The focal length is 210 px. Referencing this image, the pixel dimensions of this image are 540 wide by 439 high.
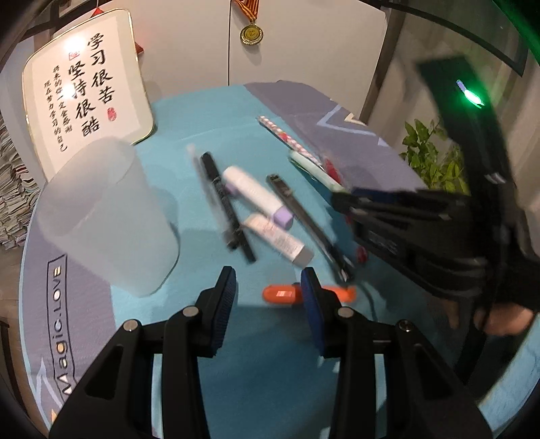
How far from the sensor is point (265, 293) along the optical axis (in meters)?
0.139

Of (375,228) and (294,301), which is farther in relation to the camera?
(294,301)

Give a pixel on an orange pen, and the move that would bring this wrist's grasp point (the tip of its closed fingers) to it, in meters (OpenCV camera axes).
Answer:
(280, 294), offset (0.007, 0.016, 0.005)

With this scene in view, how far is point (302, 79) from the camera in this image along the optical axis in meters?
0.551

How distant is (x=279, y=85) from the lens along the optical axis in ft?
1.292

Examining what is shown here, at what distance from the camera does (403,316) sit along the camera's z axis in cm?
13.7

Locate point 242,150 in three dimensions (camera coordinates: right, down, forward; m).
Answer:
(-0.035, -0.083, 0.237)

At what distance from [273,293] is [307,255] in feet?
0.145

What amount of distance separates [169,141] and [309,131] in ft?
0.647

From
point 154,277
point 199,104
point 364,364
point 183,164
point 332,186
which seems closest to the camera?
point 364,364

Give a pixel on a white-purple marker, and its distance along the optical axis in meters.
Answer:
[257, 196], 0.178 meters

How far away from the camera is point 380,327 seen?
6.5 centimetres

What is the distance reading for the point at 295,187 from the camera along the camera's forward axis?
8.26 inches

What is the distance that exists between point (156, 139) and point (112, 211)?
0.727 feet

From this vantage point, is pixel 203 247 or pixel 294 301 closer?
pixel 294 301

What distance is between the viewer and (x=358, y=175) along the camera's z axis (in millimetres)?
233

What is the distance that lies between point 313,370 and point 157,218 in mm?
146

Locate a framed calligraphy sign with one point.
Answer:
[84, 98]

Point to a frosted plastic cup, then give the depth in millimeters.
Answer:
[108,216], 73 millimeters

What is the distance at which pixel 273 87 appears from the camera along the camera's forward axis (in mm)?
380

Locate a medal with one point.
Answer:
(251, 34)

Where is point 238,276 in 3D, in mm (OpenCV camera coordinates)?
(-25, 43, 152)

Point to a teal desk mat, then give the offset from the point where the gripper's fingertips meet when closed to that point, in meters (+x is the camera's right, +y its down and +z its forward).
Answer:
(189,111), offset (-0.135, -0.215, 0.161)
